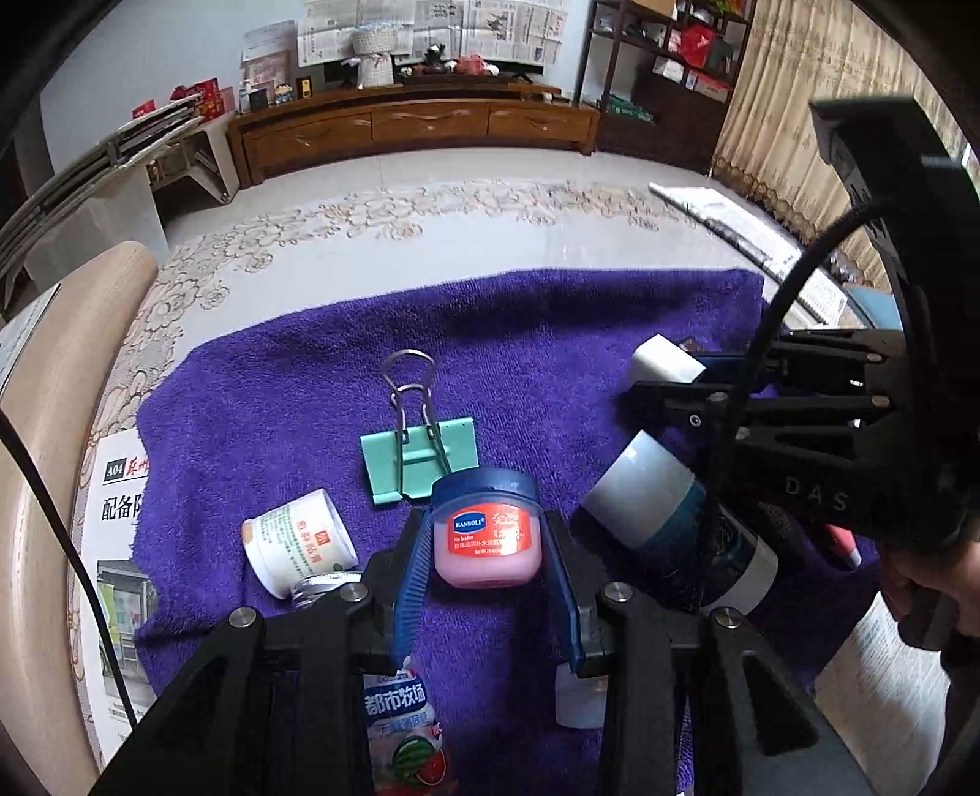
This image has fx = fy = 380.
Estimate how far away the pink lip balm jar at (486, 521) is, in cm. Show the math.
Physical size ≈ 3.7 cm
Opposite edges: (483, 467), (491, 587)
Apparent size = sqrt((491 - 483)^2 + (587 - 467)^2) = 120 px
Distance from the camera = focal length * physical size / apparent size = 380 * 3.7 / 120 = 11.7 cm
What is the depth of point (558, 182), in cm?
33.2
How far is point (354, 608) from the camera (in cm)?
7.0
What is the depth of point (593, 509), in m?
0.12
